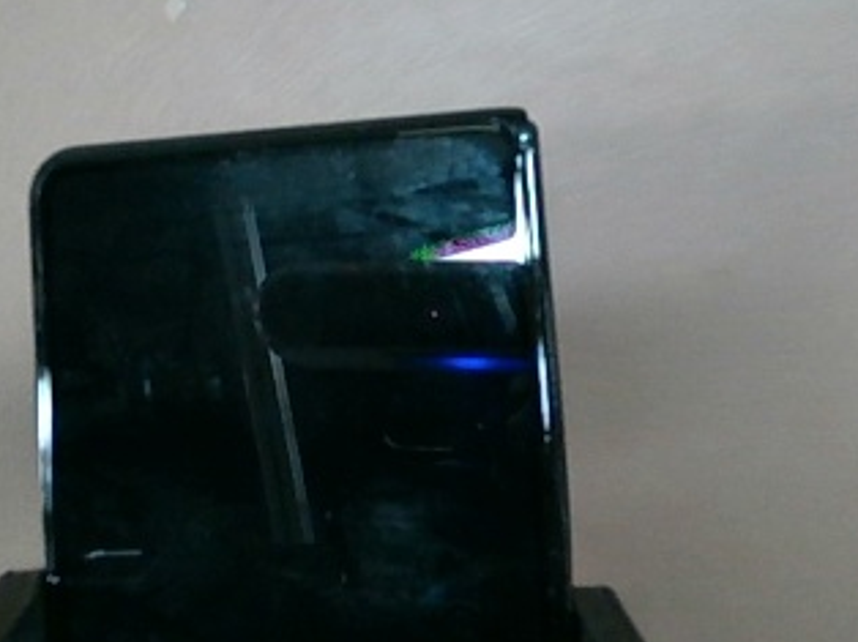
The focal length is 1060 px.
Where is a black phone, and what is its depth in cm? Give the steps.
Pixel: (310, 621)
Opposite edges: (43, 512), (564, 479)
Size in pixels = sqrt((564 - 43)^2 + (512 - 479)^2) = 522 px
True size: about 6.8 cm
Depth = focal length * true size / size in pixels = 1060 * 6.8 / 522 = 13.8 cm
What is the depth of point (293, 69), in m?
0.210
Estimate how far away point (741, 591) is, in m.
0.210
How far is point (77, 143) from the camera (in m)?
0.211
